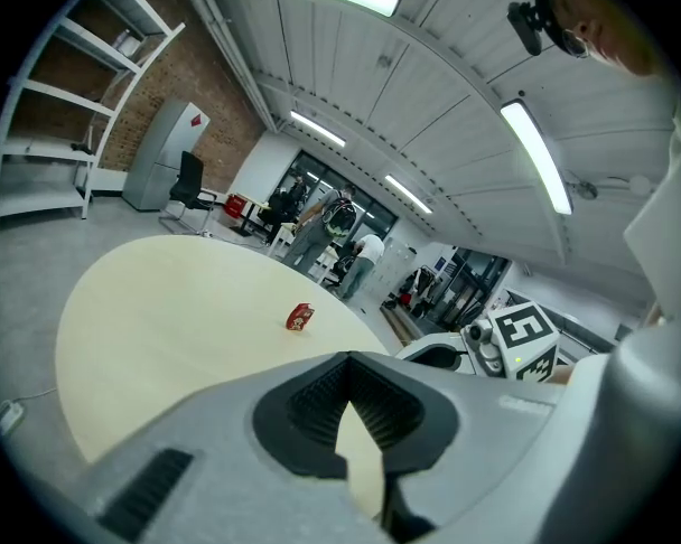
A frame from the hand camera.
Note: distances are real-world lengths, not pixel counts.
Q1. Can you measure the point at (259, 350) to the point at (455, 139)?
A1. 2.69m

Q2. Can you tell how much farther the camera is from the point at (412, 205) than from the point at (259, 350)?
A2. 3.89m

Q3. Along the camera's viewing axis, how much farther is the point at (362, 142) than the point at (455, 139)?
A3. 1.41m

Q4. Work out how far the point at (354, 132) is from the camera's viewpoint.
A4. 2.34m

